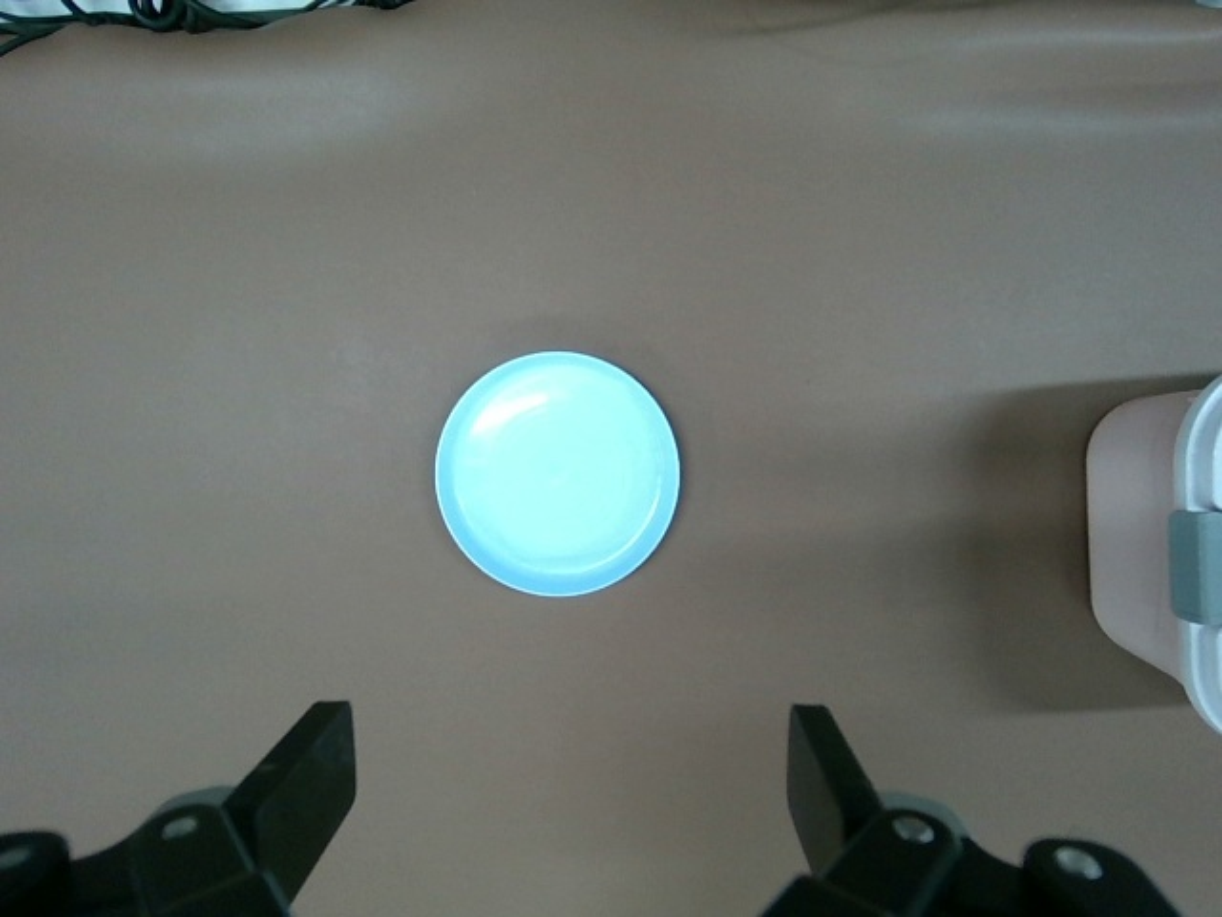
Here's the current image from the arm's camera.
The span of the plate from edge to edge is 187 mm.
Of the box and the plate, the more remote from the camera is the plate.
